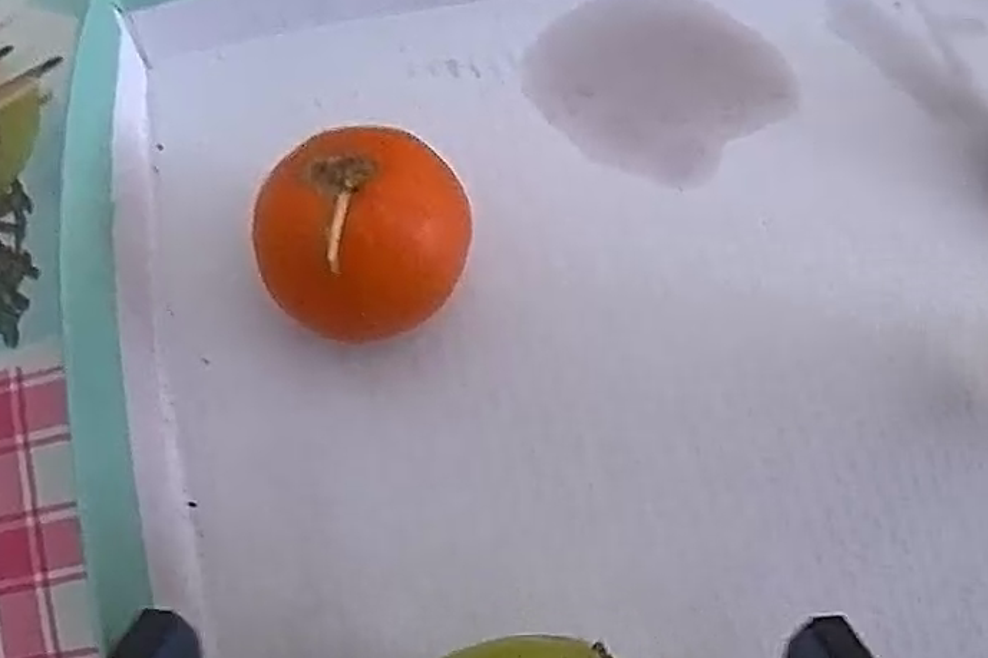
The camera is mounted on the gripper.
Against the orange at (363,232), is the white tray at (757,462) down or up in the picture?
down

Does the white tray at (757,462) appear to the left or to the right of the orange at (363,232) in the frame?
right

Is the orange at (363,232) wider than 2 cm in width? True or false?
true

